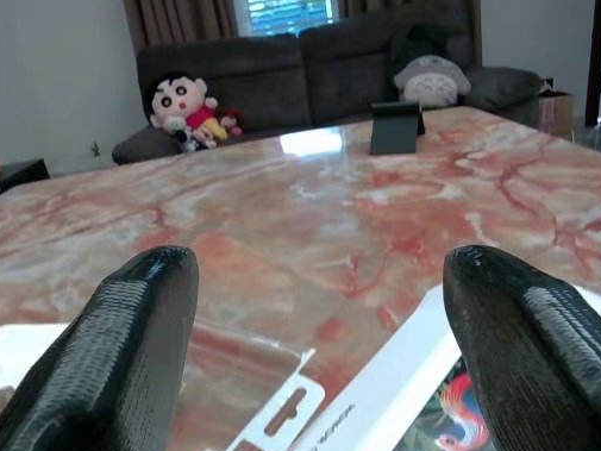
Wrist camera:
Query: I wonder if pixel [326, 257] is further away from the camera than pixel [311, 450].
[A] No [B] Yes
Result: [B]
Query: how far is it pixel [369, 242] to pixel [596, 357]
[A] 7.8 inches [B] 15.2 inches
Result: [B]
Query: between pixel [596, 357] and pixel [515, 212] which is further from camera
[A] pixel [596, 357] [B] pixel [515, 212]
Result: [B]
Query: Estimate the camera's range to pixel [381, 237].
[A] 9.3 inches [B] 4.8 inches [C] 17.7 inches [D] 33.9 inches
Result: [C]
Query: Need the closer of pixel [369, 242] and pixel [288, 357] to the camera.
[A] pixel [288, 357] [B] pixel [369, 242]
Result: [A]
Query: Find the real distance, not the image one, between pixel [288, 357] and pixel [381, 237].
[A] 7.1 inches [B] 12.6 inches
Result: [A]
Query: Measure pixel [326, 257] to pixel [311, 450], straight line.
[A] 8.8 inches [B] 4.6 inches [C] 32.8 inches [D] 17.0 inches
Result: [A]
